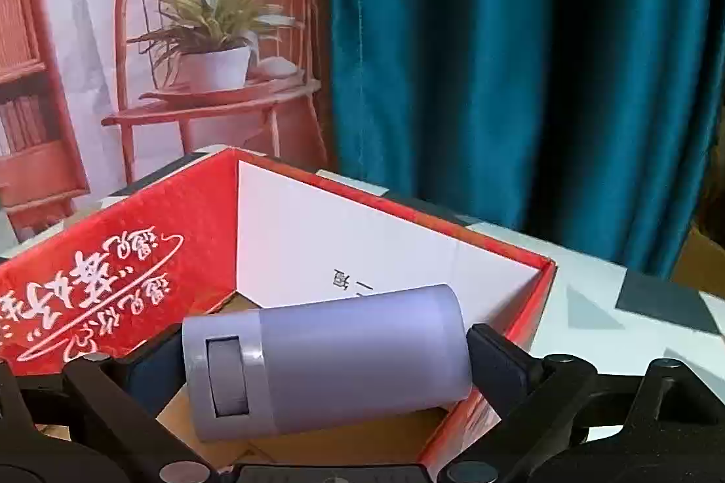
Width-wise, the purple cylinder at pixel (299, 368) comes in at 3.2 centimeters.
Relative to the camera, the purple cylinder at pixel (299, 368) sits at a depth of 11.7 centimeters.
